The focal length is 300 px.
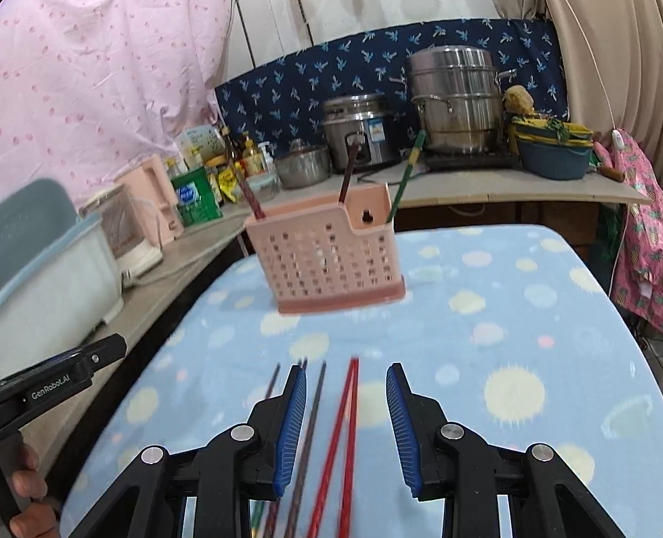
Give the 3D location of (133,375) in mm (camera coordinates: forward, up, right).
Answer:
(425, -174, -345)

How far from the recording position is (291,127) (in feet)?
4.00

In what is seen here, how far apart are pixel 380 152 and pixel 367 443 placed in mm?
871

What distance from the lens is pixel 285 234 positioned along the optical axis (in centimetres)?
38.2

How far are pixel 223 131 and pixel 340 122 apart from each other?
515 mm

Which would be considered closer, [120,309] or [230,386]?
[230,386]

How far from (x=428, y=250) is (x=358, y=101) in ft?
2.01

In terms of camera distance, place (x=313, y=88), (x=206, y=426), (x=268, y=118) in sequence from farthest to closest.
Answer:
(x=268, y=118) → (x=313, y=88) → (x=206, y=426)

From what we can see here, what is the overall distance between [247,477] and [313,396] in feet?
0.81

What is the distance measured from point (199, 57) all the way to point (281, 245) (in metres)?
1.15

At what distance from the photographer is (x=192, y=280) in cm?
59.2

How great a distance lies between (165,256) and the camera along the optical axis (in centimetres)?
66.7

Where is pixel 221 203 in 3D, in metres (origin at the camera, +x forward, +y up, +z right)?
(1.069, 0.248, -0.408)

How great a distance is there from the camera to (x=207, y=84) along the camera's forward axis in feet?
3.56

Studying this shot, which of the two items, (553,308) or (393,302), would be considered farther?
(393,302)

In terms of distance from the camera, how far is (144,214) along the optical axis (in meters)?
0.68

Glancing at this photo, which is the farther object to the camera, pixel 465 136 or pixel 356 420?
pixel 465 136

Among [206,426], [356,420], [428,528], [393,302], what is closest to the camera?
[428,528]

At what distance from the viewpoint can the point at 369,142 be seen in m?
0.90

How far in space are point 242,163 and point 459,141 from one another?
78.4 cm

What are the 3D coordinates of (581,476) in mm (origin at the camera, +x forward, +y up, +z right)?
(133, -156, 194)

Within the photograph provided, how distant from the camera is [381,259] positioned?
0.38 m

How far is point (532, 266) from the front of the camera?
0.38m
